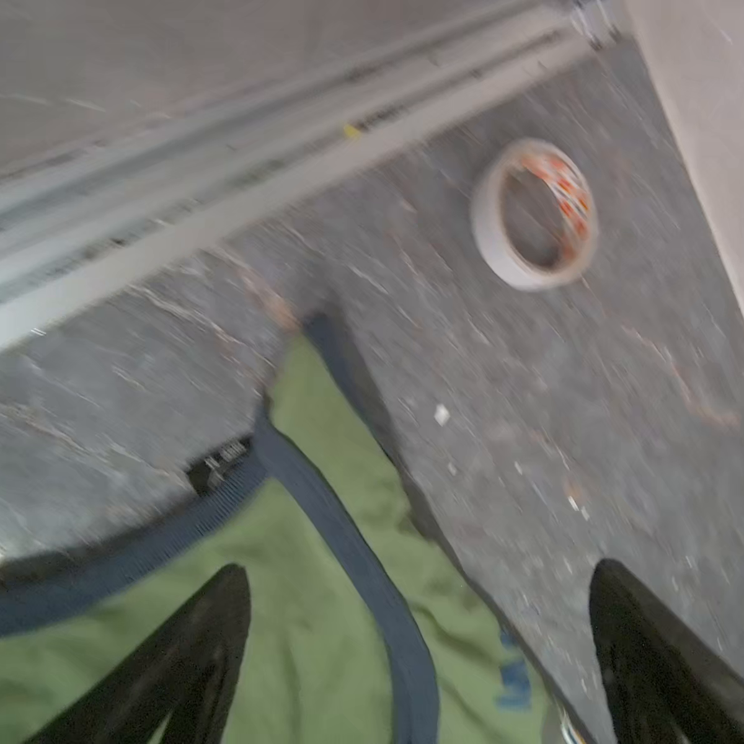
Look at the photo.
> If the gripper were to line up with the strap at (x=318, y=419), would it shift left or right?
left
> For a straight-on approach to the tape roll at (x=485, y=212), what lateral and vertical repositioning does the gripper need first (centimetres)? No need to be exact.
right 5 / up 4
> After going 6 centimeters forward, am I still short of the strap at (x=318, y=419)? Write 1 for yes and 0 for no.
1
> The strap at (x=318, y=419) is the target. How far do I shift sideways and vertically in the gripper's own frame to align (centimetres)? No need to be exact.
left 6 / down 5
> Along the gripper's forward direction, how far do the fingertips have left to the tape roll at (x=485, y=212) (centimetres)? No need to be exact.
22
